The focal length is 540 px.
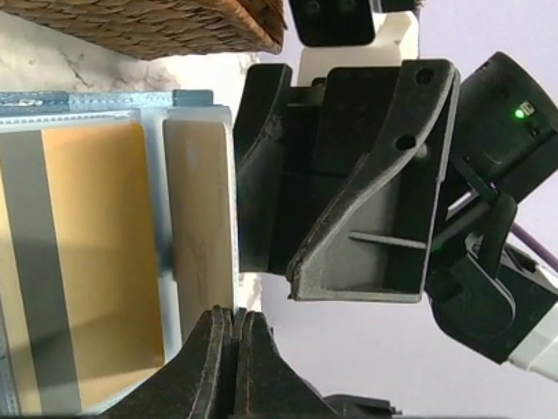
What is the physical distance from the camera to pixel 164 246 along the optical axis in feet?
0.58

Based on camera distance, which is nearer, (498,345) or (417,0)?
(417,0)

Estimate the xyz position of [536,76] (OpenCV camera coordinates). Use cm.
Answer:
(31.4, -16.2, 68.0)

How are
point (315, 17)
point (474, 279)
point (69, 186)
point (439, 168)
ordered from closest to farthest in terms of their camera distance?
1. point (69, 186)
2. point (439, 168)
3. point (315, 17)
4. point (474, 279)

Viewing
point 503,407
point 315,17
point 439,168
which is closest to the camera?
point 439,168

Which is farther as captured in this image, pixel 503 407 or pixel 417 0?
pixel 503 407

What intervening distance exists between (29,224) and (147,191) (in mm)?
39

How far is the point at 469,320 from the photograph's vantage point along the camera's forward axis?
306mm

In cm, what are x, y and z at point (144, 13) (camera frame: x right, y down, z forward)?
(-4.6, -6.8, 19.0)

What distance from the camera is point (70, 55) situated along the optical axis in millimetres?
230

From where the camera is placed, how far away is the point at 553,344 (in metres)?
0.32

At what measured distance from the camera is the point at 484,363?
27.34 inches

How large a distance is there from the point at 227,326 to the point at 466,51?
2.151 ft

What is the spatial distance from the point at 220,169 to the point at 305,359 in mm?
628

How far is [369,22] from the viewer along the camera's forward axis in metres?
0.26

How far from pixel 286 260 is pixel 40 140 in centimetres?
14.1

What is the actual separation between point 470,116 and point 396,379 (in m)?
0.51

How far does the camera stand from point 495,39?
0.69 meters

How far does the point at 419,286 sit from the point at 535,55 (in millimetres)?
571

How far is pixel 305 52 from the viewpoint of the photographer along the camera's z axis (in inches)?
11.32

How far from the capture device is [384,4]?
10.47 inches

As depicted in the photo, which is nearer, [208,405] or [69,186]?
[208,405]

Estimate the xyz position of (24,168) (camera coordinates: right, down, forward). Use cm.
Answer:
(-6.6, -1.1, 13.8)
